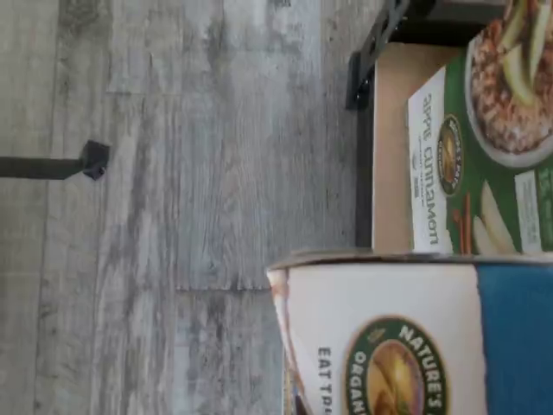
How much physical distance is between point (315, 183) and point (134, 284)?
0.187m

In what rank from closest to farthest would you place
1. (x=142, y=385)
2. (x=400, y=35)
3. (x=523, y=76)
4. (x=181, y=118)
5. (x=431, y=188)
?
(x=523, y=76)
(x=431, y=188)
(x=400, y=35)
(x=142, y=385)
(x=181, y=118)

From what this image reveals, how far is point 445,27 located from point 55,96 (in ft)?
1.122

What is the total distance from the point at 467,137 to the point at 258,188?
222 mm

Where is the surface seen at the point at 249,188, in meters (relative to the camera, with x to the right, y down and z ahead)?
(-0.032, -0.026, 0.480)

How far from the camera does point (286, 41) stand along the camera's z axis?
0.498 meters

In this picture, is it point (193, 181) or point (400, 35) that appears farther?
point (193, 181)

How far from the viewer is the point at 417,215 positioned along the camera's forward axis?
1.253 ft

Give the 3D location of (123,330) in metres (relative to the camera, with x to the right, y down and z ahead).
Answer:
(-0.140, 0.099, 0.458)

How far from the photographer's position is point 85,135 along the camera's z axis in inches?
18.78

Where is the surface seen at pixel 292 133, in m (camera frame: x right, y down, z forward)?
(0.008, -0.078, 0.489)

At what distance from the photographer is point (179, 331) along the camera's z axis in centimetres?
46.0

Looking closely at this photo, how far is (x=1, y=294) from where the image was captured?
1.496ft

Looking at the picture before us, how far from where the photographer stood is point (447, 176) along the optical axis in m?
0.329

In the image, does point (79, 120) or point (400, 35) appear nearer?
point (400, 35)

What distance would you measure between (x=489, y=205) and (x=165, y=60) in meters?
0.336

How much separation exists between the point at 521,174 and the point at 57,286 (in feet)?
1.263

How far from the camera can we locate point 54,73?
1.583 feet

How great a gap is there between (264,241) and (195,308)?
85 mm

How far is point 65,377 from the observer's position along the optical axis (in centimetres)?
45.1

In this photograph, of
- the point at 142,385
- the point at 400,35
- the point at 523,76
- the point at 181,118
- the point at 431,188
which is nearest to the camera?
the point at 523,76

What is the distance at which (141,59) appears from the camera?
488 mm

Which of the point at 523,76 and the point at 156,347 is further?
the point at 156,347
